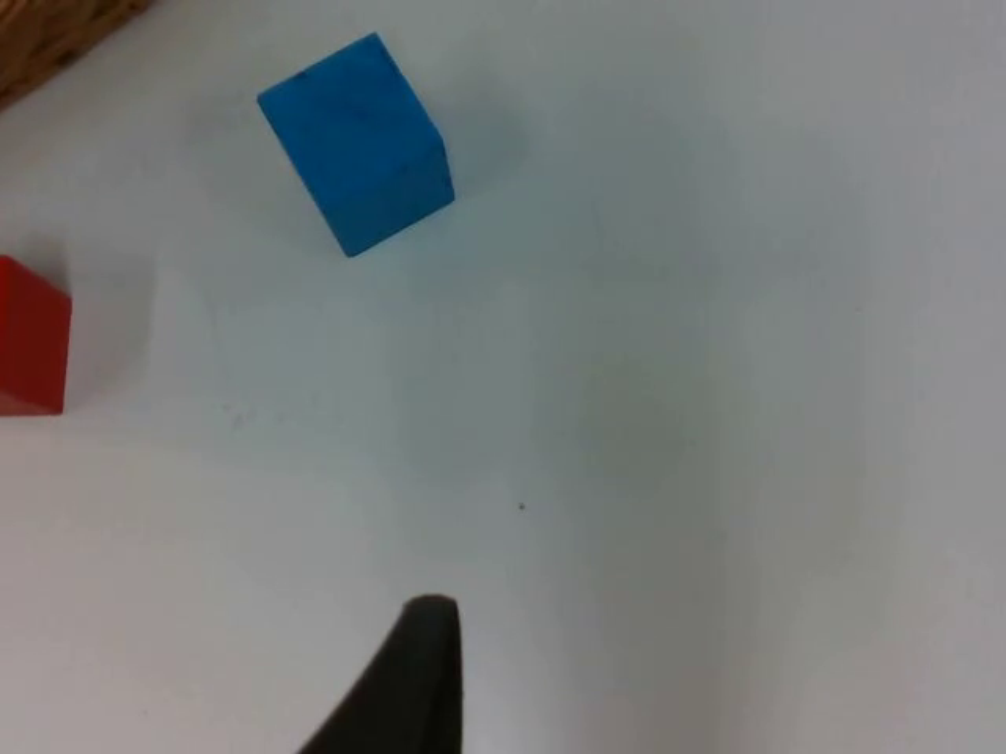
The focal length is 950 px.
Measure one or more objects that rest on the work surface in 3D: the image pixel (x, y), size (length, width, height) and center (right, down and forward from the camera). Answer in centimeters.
1. blue cube: [365, 148], [5.3, 5.0, 4.9], [-5.3, -8.3, 36.6] cm

